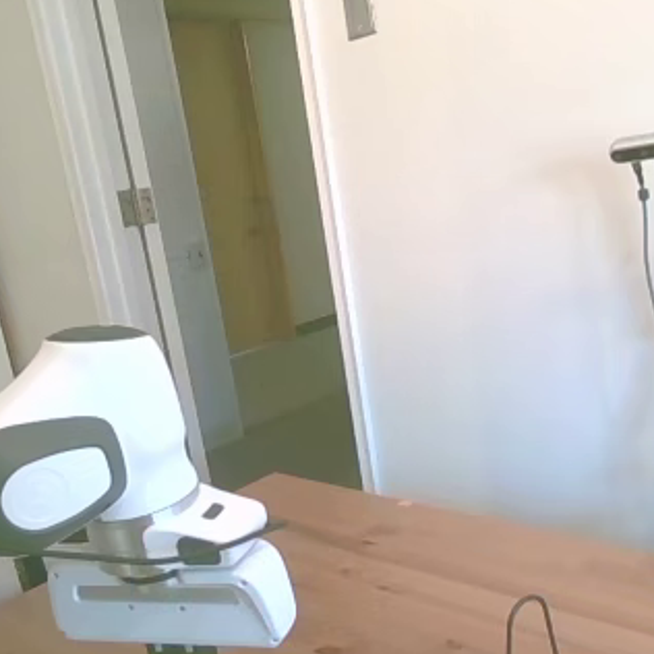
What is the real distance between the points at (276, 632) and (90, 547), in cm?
16.7
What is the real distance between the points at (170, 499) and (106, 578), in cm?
10.2
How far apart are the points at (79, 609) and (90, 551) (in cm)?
4.9
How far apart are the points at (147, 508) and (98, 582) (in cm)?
10.7
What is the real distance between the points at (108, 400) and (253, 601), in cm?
18.2
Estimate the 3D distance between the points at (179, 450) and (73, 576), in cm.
14.6
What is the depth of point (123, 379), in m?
0.556
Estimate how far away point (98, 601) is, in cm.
64.2
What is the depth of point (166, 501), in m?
0.586
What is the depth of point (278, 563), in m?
0.621
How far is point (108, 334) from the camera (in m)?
0.560
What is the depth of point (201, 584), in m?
0.614
